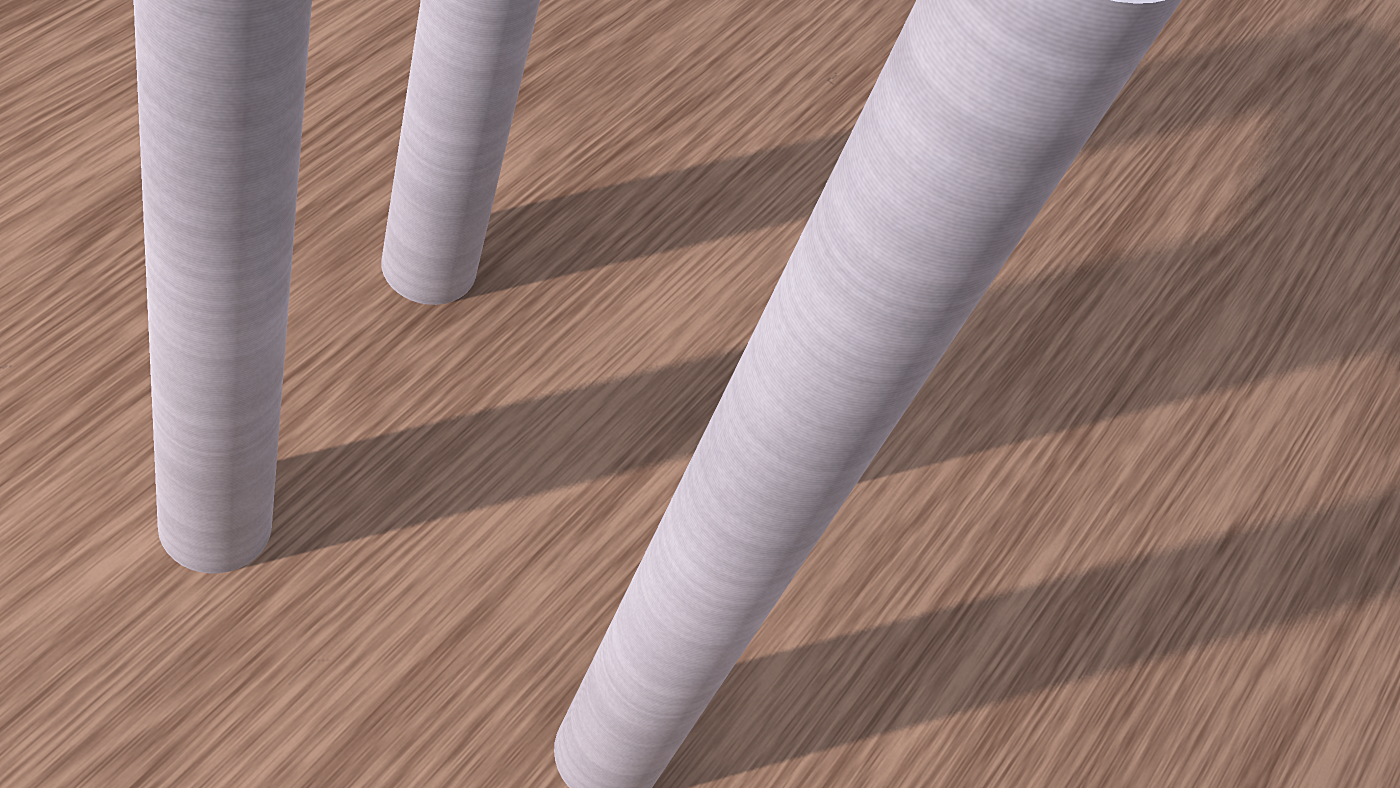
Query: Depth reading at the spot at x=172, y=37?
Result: 22.8 centimetres.
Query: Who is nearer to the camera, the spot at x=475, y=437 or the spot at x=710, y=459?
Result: The spot at x=710, y=459.
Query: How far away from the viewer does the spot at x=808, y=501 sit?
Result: 24.4 centimetres.
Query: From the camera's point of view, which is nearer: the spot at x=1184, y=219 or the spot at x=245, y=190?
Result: The spot at x=245, y=190.
